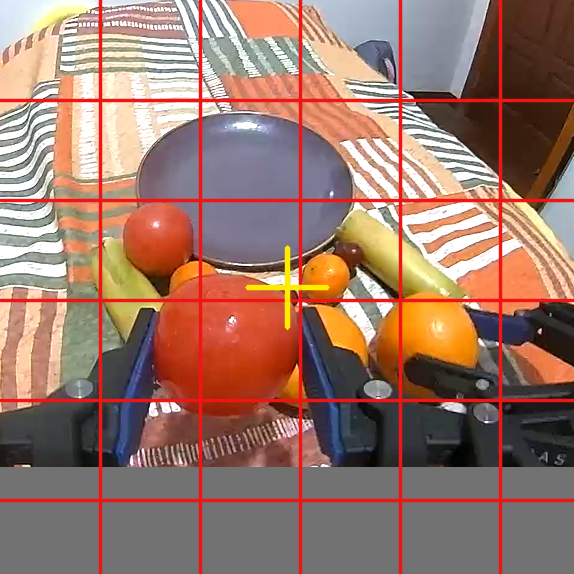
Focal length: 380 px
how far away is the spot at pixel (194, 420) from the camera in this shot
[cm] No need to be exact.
About 19 cm.
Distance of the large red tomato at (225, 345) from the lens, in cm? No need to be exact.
About 9 cm.
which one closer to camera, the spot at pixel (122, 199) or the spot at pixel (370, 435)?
The spot at pixel (370, 435).
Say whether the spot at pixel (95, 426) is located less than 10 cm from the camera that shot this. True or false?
True.
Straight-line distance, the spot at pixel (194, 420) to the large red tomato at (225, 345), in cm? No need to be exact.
About 13 cm.
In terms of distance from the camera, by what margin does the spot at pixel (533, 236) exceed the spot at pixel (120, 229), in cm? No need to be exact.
About 7 cm.
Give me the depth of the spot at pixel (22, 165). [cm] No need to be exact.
About 33 cm.
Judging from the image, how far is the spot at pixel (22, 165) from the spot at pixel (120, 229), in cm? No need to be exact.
About 17 cm.
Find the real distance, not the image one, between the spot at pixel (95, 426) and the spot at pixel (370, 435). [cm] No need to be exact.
About 6 cm.
